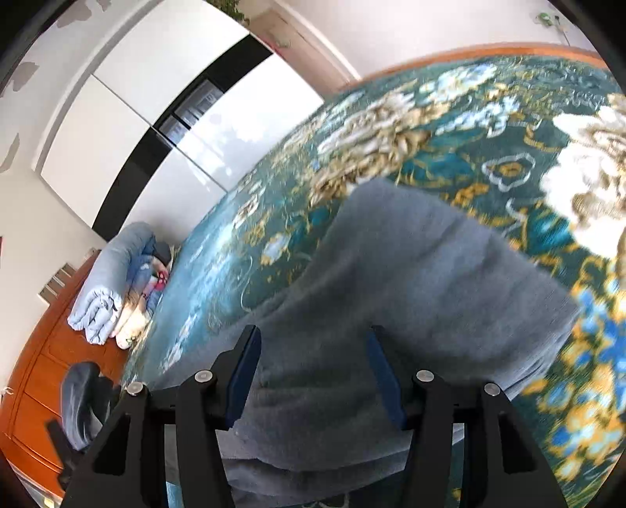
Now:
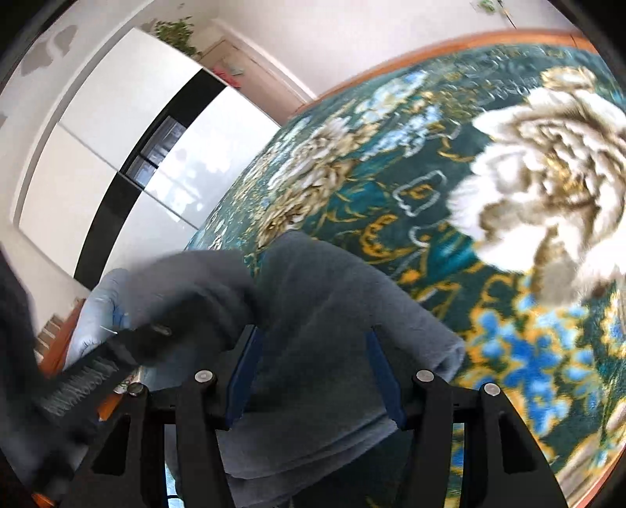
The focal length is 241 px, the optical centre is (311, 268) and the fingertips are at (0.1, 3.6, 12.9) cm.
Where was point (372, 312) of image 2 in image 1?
[490, 270]
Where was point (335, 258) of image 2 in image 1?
[441, 209]
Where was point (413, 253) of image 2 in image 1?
[512, 224]
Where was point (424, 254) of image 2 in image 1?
[523, 227]
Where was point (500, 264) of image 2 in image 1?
[591, 248]
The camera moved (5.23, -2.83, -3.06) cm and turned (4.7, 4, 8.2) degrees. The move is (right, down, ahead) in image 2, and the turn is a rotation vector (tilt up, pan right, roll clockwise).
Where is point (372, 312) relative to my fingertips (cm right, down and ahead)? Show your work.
Same point in image 1: (490, 270)
Lens distortion: too large to triangulate
Estimated depth ≈ 13.2 cm
Right of the camera ≈ 3.5 cm
Down from the camera ≈ 2.5 cm
Offset = (right, down, depth) − fingertips = (3.5, 2.5, 13.2) − (0.1, 3.6, 12.9) = (3.4, -1.1, 0.3) cm
Would closing now pinch that exact spot? maybe
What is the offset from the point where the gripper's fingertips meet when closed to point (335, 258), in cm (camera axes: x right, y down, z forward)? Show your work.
Same point in image 1: (441, 209)
Lens distortion: too large to triangulate
Estimated depth ≈ 17.3 cm
Right of the camera = (x − centre x) × depth ÷ focal length = (335 − 311) × 17.3 ÷ 241 = 1.7 cm
Down from the camera = (y − centre y) × depth ÷ focal length = (258 − 268) × 17.3 ÷ 241 = -0.7 cm
Offset = (right, down, depth) − fingertips = (1.7, -0.7, 17.3) − (0.1, 3.6, 12.9) = (1.6, -4.3, 4.4) cm
Would closing now pinch that exact spot? no
